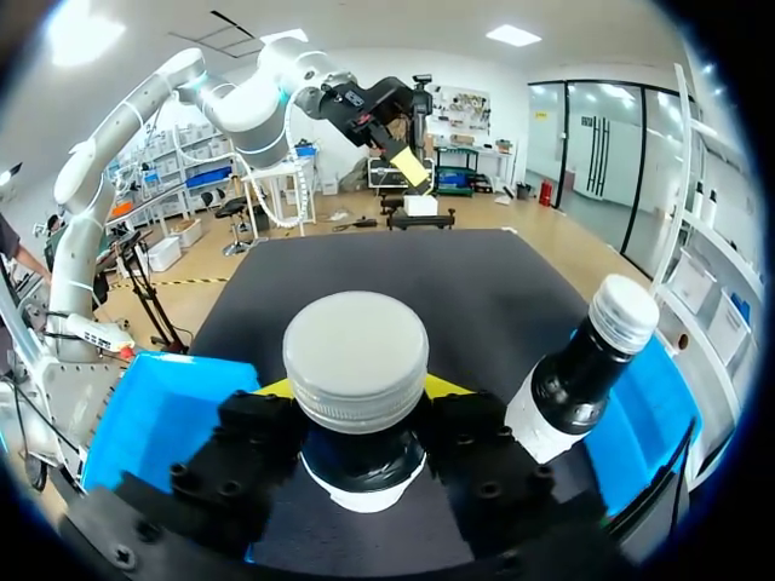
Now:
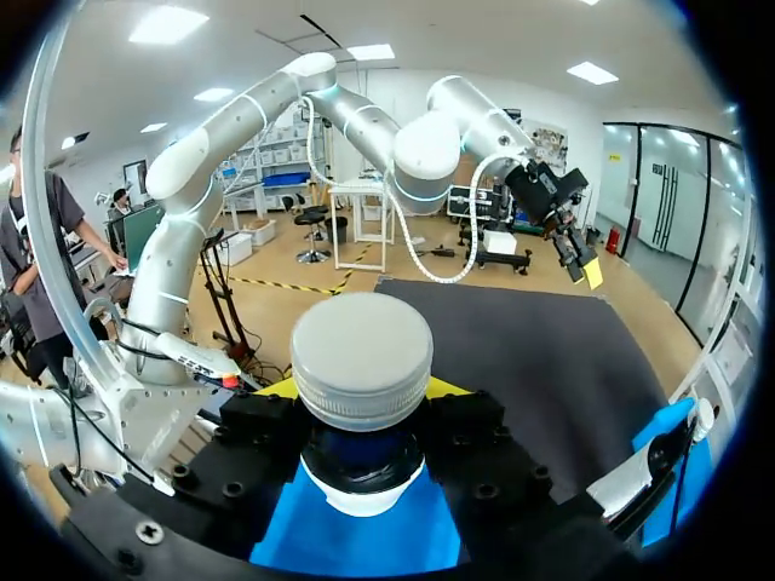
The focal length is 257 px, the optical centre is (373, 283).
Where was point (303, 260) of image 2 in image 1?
[229, 253]
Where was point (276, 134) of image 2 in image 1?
[196, 134]
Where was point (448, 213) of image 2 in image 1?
[370, 186]
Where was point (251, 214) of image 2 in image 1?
[179, 218]
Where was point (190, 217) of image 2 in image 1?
[88, 214]
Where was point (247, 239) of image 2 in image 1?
[175, 241]
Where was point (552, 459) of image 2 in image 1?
hidden
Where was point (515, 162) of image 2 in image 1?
[318, 90]
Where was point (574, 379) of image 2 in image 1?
[455, 306]
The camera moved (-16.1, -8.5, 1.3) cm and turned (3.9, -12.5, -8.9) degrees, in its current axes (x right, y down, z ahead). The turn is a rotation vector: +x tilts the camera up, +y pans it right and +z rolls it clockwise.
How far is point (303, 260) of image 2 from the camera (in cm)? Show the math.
In image 1: (229, 253)
Lens distortion: too large to triangulate
Estimated depth ≈ 243.4 cm
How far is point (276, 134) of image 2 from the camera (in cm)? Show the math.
In image 1: (196, 134)
Lens distortion: too large to triangulate
Estimated depth ≈ 357.5 cm
